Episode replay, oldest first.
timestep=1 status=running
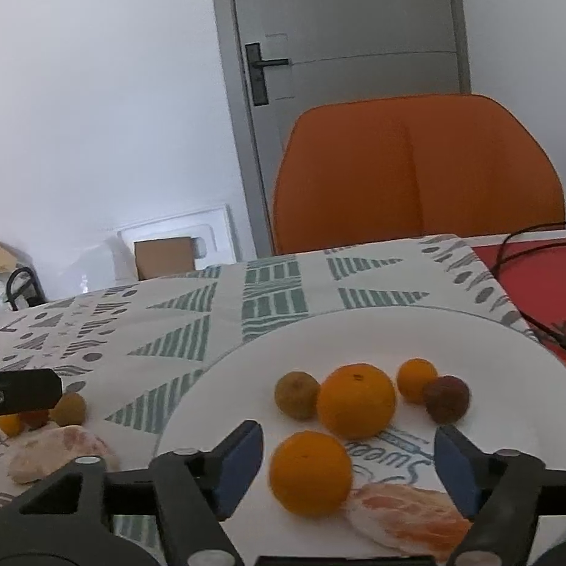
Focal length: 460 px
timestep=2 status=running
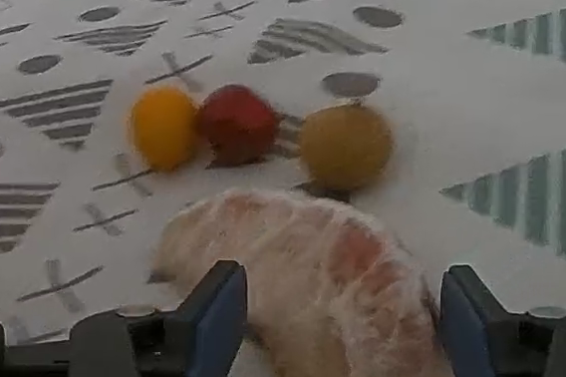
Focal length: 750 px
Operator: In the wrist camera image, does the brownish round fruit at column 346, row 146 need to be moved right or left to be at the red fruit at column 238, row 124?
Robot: Left
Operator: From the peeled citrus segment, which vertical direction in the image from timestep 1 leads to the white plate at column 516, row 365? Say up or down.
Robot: Up
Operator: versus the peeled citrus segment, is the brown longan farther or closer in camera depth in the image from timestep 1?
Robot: Farther
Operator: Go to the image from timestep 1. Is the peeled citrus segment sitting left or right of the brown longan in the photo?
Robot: Right
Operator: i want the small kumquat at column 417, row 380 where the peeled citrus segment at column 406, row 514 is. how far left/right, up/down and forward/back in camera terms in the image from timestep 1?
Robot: Left: 0.6in; down: 1.7in; back: 3.0in
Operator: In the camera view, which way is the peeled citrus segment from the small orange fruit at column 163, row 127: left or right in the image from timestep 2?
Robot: Right
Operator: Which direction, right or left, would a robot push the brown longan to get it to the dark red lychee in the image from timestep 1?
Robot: Right
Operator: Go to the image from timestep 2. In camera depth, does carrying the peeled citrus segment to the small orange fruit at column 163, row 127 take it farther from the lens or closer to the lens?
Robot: Farther
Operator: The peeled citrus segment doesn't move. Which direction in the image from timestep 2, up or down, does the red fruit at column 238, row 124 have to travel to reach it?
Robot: Down
